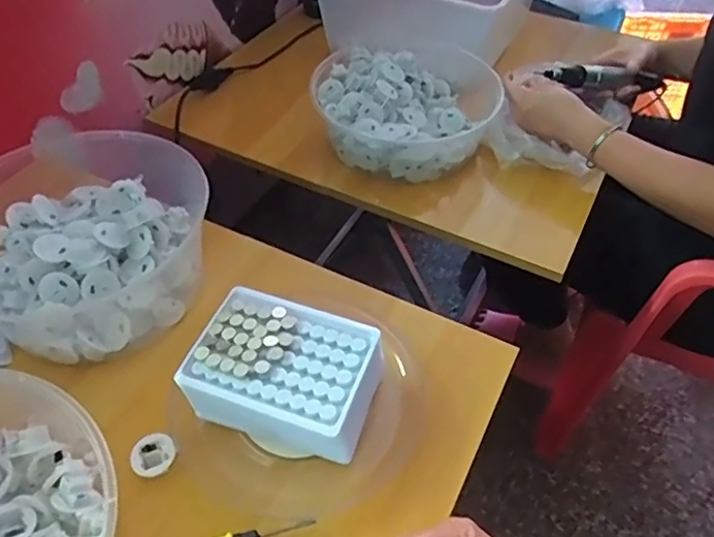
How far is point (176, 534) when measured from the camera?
40.5 centimetres

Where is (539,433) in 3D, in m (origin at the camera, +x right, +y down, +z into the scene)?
(0.369, 0.334, 1.187)

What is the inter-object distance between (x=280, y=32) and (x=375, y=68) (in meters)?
0.32

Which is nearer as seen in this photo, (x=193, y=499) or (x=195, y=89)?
(x=193, y=499)

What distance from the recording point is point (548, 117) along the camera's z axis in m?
0.74

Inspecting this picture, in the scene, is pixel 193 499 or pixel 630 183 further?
pixel 630 183

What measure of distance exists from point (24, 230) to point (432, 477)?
42.5cm

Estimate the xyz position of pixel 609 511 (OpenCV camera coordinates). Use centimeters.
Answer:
(42.8, 41.2, 99.2)

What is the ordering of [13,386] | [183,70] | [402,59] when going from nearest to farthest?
1. [13,386]
2. [402,59]
3. [183,70]

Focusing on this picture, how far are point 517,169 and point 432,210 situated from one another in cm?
11.9

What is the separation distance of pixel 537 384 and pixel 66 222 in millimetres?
911

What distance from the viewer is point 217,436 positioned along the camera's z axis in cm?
45.8

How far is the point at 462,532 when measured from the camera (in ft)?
1.11

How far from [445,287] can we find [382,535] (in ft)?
3.03

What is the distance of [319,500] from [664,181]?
0.53 meters

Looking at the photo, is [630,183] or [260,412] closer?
[260,412]

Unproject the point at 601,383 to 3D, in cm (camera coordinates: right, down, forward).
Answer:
(45.3, 21.4, 108.6)

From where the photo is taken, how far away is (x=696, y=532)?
0.98 metres

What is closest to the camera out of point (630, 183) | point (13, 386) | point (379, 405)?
point (13, 386)

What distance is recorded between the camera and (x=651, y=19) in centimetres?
146.4

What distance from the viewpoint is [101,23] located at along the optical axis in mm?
709

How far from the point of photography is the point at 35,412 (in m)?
0.42

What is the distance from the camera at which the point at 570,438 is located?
116.7 cm
